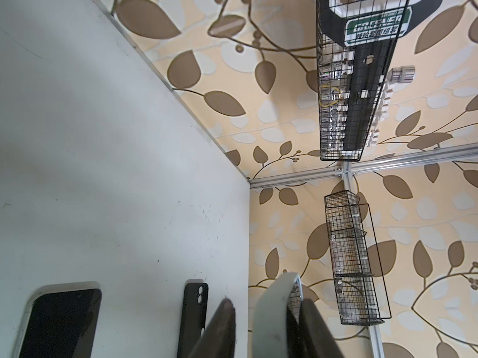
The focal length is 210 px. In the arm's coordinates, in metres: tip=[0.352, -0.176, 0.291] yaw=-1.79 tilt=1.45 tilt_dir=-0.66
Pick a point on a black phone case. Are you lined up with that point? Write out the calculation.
Black phone case: pixel (193, 310)
Spot straight below the gripper: left of the image
Gap right in the image ≈ 0.347 m
Gap up in the image ≈ 0.071 m
Image right, in the arm's axes = (cos(yaw), sin(yaw)) = (cos(-1.79), sin(-1.79)) = (-0.217, -0.976)
Image up, in the arm's axes = (-sin(yaw), cos(yaw)) = (0.976, -0.217)
Move = gap right × image right + gap up × image up = 0.347 × (-0.217, -0.976) + 0.071 × (0.976, -0.217) = (-0.006, -0.354) m
New position = tip + move = (0.352, -0.176) + (-0.006, -0.354) = (0.346, -0.530) m
Length of the move = √((-0.006)² + (-0.354)²) = 0.354 m
Lined up (within 0.02 m)? 0.354 ≥ 0.02, so no
